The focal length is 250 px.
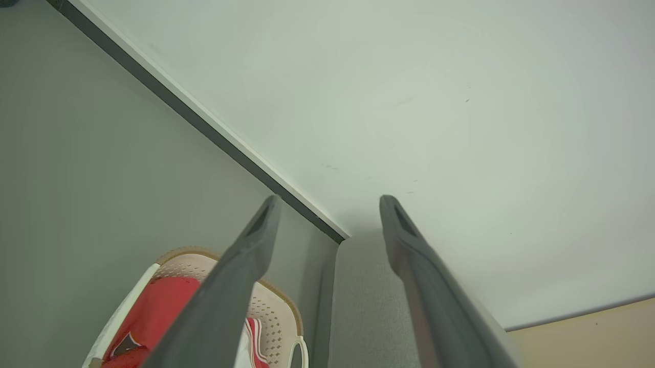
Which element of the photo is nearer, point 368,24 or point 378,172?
point 368,24

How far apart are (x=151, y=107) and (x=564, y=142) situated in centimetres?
103.4

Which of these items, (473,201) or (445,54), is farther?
(473,201)

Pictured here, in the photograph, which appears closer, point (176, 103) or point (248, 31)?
point (248, 31)

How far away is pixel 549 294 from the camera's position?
1078 millimetres

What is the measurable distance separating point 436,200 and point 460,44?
424 millimetres

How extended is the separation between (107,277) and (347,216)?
0.607m

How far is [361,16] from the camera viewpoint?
466mm

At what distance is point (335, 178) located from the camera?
71.5 centimetres

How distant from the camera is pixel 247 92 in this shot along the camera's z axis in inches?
22.30

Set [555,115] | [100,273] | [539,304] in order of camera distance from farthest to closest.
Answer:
1. [539,304]
2. [555,115]
3. [100,273]

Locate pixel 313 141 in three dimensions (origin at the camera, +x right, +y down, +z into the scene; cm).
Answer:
(-3.9, -13.7, 64.2)

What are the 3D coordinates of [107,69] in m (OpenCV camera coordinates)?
(-0.499, -0.282, 0.527)

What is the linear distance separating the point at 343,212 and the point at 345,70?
1.397ft

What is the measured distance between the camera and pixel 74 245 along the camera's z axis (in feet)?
1.240

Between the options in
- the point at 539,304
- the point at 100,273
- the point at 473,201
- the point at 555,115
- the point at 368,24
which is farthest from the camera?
the point at 539,304

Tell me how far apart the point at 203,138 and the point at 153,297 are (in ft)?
1.462

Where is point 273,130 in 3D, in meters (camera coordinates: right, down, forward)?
(-0.142, -0.164, 0.625)

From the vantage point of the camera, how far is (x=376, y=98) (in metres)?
0.567

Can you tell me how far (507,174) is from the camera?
26.90 inches

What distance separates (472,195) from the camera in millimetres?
737

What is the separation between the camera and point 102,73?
51.6cm

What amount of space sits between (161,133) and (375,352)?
690mm
